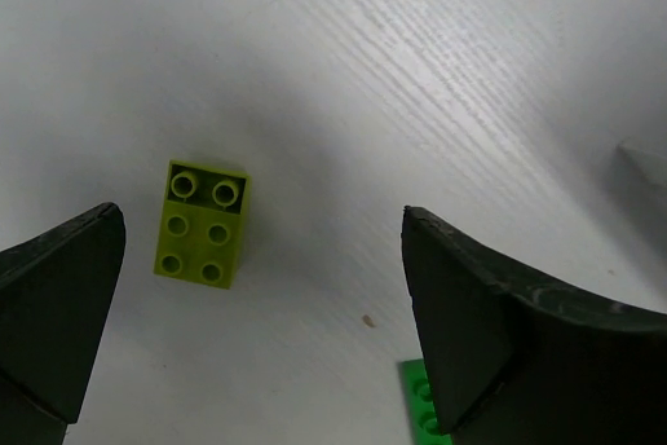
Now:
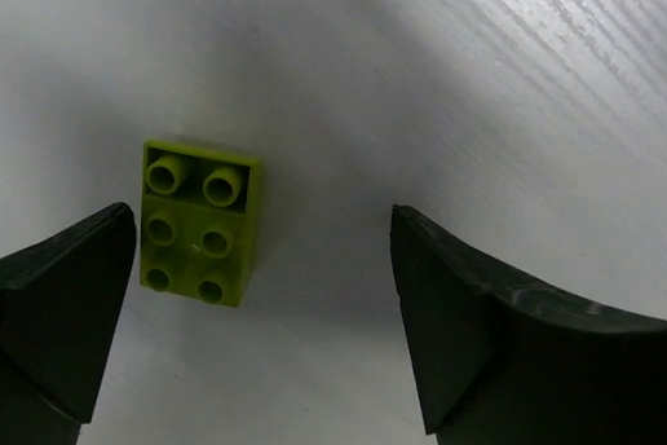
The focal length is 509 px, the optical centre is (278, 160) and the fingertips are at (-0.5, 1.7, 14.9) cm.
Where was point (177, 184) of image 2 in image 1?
[193, 190]
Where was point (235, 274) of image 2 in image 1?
[230, 261]
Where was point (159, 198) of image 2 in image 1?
[176, 201]
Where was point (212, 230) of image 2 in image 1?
[216, 225]
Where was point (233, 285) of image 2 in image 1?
[228, 269]
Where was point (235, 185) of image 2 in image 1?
[235, 191]
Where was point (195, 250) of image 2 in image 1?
[202, 240]
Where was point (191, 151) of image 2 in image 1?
[203, 168]
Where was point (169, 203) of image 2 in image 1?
[183, 205]
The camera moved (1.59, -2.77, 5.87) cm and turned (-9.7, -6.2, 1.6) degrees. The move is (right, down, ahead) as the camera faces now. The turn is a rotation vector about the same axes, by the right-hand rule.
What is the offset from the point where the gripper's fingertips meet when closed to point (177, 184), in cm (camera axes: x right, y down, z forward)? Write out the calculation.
Match in image 1: (193, 190)
Lens distortion: small
Without the rotation = (193, 190) rotated by (9.7, 6.2, -1.6) degrees = (248, 105)
Shift in y = 105 - 184 = -79 px
Pixels from centre = 105 - 160 = -55 px
Depth = (focal length * move down - pixels from centre * move ahead) / shift = (509 * (-2.77) - (-55) * 5.87) / (-79) = (-1409.93 - (-322.85)) / (-79) = -1087.08 / (-79) = 13.8 cm
Right of the camera = (x - centre x) * depth / focal length = (177 - 278) * 13.8 / 509 = -2.7 cm
Down from the camera = (y - centre y) * depth / focal length = (184 - 160) * 13.8 / 509 = 0.7 cm
From the fingertips = (right, down, depth) - fingertips = (-2.7, 0.7, 13.8) - (-0.5, 1.7, 14.9) = (-2.2, -1.0, -1.1) cm
Is that point where the fingertips would close? maybe
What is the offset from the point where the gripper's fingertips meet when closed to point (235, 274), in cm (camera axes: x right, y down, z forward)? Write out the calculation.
Match in image 1: (230, 261)
Lens distortion: small
Without the rotation = (230, 261) rotated by (9.7, 6.2, -1.6) degrees = (287, 174)
Shift in y = 174 - 274 = -100 px
Pixels from centre = 174 - 160 = 14 px
Depth = (focal length * move down - pixels from centre * move ahead) / shift = (509 * (-2.77) - 14 * 5.87) / (-100) = (-1409.93 - 82.18) / (-100) = -1492.11 / (-100) = 14.9 cm
Right of the camera = (x - centre x) * depth / focal length = (235 - 278) * 14.9 / 509 = -1.3 cm
Down from the camera = (y - centre y) * depth / focal length = (274 - 160) * 14.9 / 509 = 3.3 cm
From the fingertips = (right, down, depth) - fingertips = (-1.3, 3.3, 14.9) - (-0.5, 1.7, 14.9) = (-0.8, 1.6, 0.0) cm
Is that point where the fingertips would close? maybe
